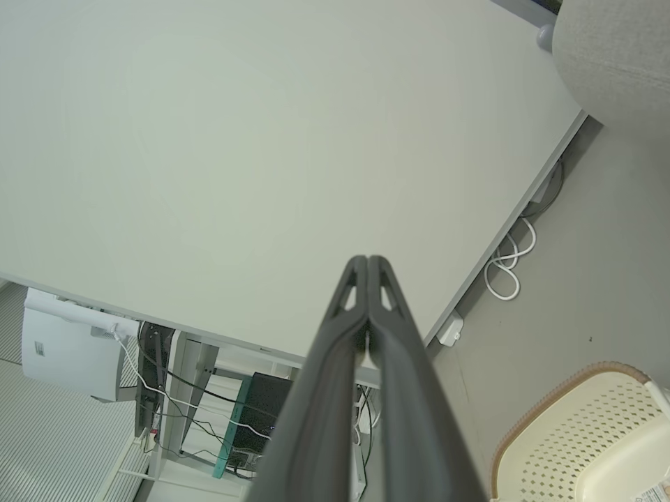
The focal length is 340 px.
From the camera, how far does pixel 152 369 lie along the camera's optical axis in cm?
118.6

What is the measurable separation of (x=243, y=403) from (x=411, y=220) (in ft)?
5.293

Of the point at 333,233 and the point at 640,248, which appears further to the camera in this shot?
the point at 333,233

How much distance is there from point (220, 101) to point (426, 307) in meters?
0.678

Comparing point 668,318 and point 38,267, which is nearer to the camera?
point 668,318

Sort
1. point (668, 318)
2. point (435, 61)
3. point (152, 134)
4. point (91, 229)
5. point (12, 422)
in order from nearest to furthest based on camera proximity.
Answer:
point (668, 318)
point (435, 61)
point (152, 134)
point (91, 229)
point (12, 422)

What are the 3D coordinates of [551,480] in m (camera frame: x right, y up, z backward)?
(0.321, -0.346, -0.468)

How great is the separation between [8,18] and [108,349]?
0.952 metres

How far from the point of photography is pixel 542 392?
0.598 meters

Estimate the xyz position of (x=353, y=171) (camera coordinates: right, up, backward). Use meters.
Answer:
(0.038, 0.168, -0.716)

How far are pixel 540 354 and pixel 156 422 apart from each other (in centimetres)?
134.3

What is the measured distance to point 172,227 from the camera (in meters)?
0.815

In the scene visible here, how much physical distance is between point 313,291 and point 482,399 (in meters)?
0.483

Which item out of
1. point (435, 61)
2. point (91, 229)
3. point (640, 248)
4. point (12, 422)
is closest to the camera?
point (640, 248)

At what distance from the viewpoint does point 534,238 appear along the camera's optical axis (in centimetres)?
75.2

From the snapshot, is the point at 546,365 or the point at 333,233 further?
the point at 333,233

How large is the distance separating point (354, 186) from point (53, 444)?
2584 mm

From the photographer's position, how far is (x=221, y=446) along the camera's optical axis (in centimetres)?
170.3

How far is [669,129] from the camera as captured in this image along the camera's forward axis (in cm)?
21.2

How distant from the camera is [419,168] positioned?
70.3 centimetres

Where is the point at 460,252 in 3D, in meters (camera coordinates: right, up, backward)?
(0.304, -0.004, -0.806)

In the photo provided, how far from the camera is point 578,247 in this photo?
62.0 cm

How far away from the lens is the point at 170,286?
90.5 centimetres
